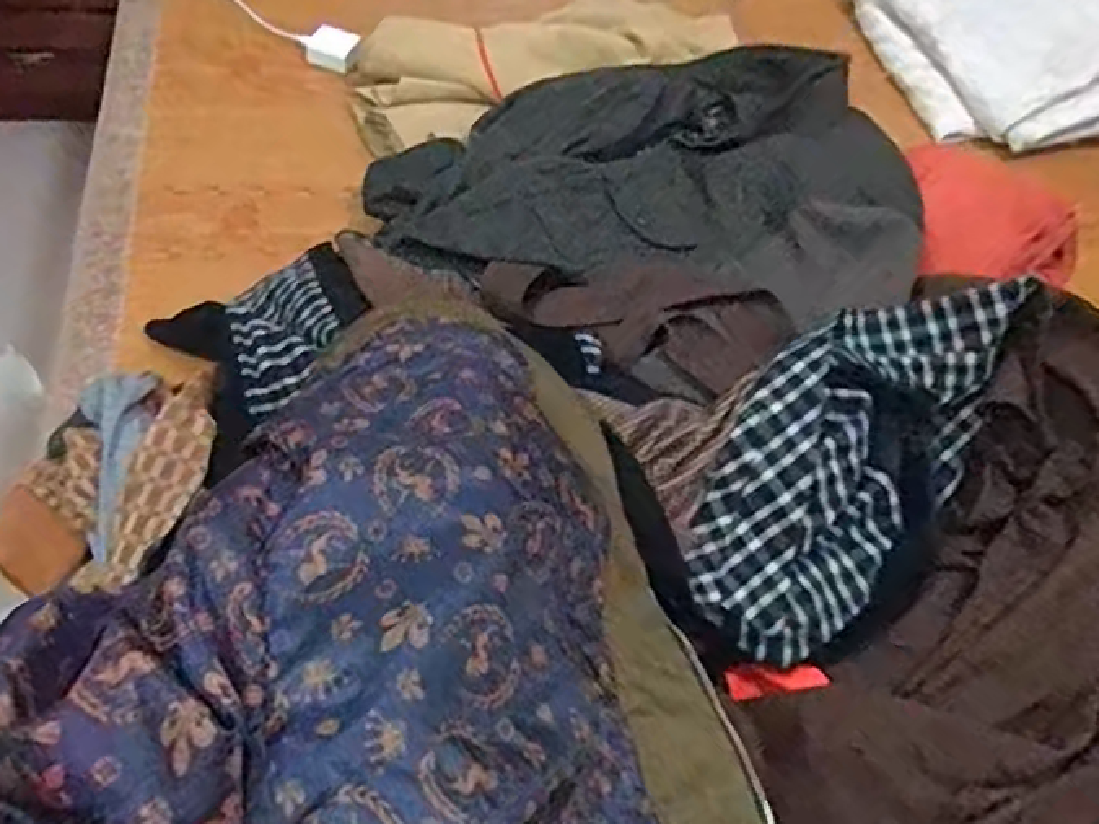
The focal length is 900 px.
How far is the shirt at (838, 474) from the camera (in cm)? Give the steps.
Edges: (918, 296), (757, 664)
Actual span ≈ 30.3 cm
Span in the image = √((918 - 757)² + (664 - 296)²) = 402 px
Depth = focal length · actual span / span in the image = 900 · 30.3 / 402 = 67.8 cm
